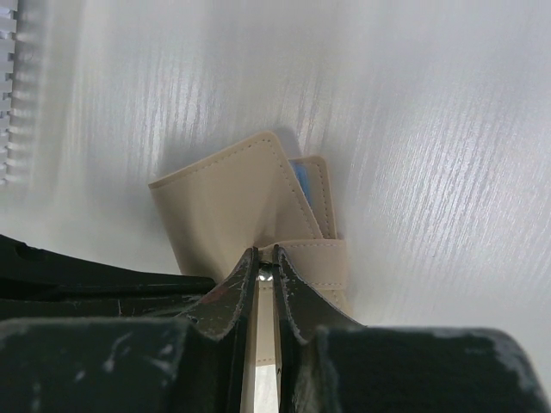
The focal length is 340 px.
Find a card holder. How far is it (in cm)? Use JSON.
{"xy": [238, 200], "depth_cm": 14.9}
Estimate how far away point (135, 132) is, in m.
0.17
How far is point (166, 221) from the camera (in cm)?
16.3
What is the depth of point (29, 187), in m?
0.19
